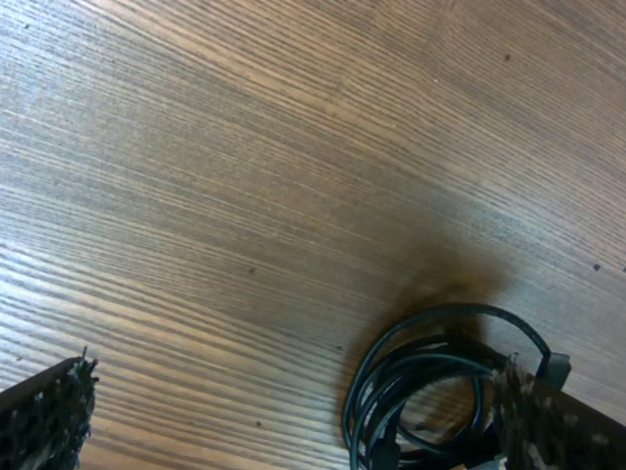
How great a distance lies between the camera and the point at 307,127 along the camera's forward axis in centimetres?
22.7

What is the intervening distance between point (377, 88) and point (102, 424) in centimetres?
25.6

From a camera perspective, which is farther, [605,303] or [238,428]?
[605,303]

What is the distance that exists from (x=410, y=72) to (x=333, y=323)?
0.153m

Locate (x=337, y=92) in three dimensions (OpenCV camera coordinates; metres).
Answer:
(0.013, -0.076, 0.226)

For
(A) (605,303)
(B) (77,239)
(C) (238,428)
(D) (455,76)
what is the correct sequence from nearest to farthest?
(B) (77,239)
(D) (455,76)
(C) (238,428)
(A) (605,303)

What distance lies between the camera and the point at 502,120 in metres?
0.252

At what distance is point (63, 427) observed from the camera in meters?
0.082

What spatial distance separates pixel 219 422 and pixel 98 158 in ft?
0.581

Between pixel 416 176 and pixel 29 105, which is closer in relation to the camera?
pixel 29 105

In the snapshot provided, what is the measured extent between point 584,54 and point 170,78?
236 mm

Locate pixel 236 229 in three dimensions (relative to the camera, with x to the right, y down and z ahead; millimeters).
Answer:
(-43, -3, 235)

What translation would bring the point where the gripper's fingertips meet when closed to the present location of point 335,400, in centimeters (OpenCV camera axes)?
(1.9, 7.7, 19.0)

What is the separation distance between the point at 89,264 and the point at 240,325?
0.091 m

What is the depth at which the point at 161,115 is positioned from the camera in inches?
8.24

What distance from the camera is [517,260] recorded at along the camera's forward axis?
11.15 inches

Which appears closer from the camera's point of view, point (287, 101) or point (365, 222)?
point (287, 101)

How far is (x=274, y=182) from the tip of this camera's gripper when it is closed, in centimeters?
15.2

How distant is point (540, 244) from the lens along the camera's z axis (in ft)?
0.932

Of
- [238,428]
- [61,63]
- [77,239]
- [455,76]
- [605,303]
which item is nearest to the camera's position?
[61,63]

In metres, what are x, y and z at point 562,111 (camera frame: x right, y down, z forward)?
(0.151, -0.075, 0.259)

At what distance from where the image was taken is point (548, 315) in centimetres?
30.4

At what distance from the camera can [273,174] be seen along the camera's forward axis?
230 mm

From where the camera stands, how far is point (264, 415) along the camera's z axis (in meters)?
0.276

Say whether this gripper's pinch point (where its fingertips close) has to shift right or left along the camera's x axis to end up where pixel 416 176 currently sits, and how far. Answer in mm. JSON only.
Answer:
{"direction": "right", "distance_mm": 64}

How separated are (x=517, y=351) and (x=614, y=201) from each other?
12.1cm

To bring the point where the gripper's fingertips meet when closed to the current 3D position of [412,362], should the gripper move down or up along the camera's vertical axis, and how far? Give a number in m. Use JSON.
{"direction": "down", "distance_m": 0.046}
